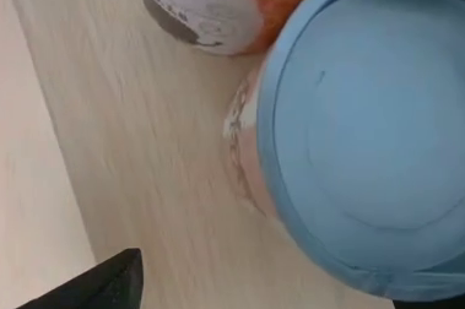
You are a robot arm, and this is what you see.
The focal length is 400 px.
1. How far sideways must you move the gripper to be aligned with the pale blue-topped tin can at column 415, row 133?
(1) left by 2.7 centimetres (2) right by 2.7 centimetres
(2) right by 2.7 centimetres
